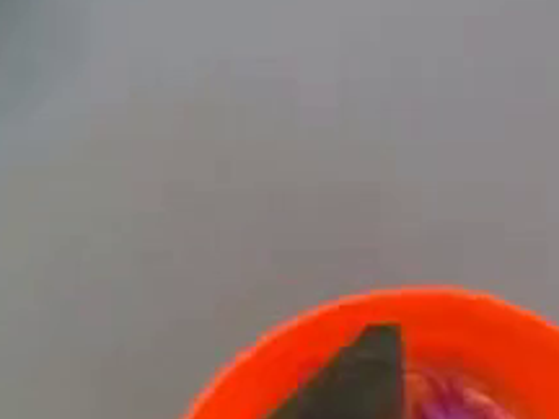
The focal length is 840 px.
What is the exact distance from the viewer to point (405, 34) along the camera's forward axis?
0.814ft

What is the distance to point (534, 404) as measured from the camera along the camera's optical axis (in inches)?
7.93

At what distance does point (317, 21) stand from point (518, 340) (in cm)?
11.5

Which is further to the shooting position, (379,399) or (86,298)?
(86,298)

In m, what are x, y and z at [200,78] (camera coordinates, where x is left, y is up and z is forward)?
(0.021, 0.037, 0.247)

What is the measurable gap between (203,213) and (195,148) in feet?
0.062

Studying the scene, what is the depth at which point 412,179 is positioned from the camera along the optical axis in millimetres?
236

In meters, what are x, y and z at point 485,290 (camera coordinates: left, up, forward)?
(-0.057, -0.022, 0.226)

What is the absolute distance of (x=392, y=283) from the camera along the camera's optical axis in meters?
0.228

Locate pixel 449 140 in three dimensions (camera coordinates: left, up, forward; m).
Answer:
(-0.049, 0.020, 0.239)

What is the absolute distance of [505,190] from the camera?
0.767ft

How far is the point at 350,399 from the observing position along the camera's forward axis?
3.18 inches

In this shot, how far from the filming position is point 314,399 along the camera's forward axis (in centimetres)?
8.2

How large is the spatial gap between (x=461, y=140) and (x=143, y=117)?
0.090 meters

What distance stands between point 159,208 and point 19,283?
0.133 ft

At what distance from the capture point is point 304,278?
0.755 feet

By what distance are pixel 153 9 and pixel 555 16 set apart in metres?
0.119

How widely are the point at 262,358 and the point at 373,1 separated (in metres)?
0.121

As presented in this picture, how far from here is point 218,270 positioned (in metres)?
0.232

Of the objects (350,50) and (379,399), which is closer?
(379,399)

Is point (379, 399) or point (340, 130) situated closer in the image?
point (379, 399)
